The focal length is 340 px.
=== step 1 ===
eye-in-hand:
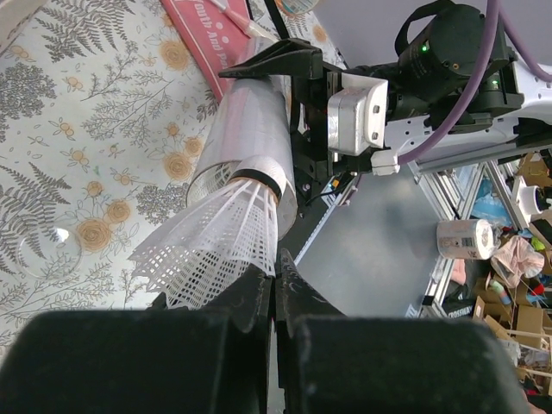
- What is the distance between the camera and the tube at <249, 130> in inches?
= 9.7
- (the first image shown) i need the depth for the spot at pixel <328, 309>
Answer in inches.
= 3.2
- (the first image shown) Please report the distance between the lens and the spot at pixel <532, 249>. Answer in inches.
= 115.3
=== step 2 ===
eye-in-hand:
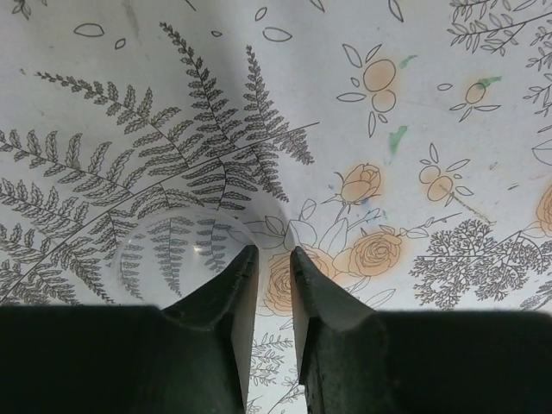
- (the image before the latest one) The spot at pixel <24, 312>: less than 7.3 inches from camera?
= Nope.
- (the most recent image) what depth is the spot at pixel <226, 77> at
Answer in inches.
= 4.6
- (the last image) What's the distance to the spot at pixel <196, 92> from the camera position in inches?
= 4.6
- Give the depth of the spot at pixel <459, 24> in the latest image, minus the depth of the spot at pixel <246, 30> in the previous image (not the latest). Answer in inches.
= -17.7
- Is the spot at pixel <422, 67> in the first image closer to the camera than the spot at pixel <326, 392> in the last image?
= Nope.
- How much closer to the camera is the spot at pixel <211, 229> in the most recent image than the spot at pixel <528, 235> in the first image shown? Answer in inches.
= 112.5
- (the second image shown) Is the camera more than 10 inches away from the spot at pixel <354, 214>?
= Nope.
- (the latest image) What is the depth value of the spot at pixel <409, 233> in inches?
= 6.4
